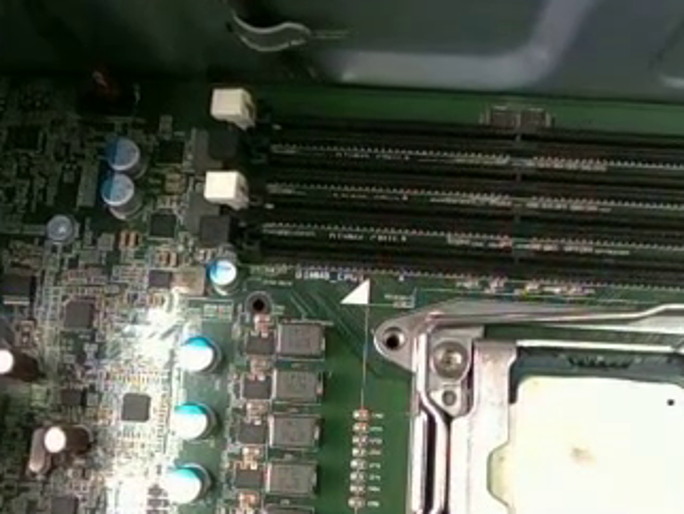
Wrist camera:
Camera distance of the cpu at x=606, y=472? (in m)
0.183 meters
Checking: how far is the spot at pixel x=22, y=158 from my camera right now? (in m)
0.209 meters
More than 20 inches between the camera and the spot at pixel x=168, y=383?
No
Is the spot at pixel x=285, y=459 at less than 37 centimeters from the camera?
Yes
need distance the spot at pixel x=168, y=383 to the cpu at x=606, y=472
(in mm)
100 millimeters
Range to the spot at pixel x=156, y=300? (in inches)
7.9 inches
